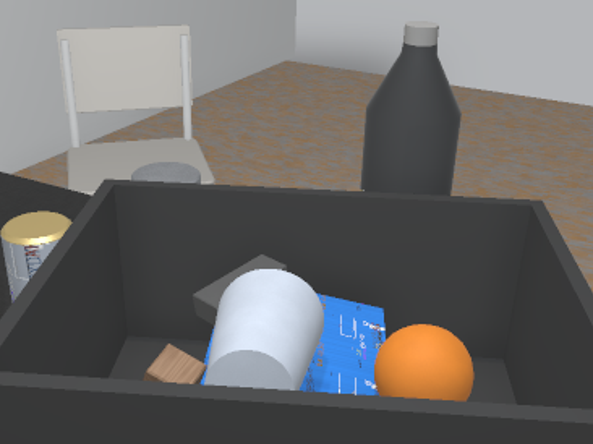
Q1. How far is the point at <167, 266> from where the picture was taken?
[1] 723mm [2] 378mm
A1. 1

Q2. How far is the point at <507, 266> from where the picture was taken?
[1] 367mm [2] 1334mm [3] 2543mm [4] 700mm
A2. 4

Q3. How far is the cup at pixel <264, 333> from where the picture was taken?
[1] 795mm [2] 487mm [3] 1300mm [4] 298mm
A3. 2

Q4. How far is the point at <183, 286> from where the picture was taken?
[1] 1077mm [2] 497mm [3] 732mm
A4. 3

Q5. How far is the point at <114, 106> from where the picture was taken?
[1] 877mm [2] 1489mm [3] 517mm [4] 2526mm
A5. 4

Q6. How far is the point at <349, 347> from where the picture was taken?
[1] 1410mm [2] 641mm
A6. 2

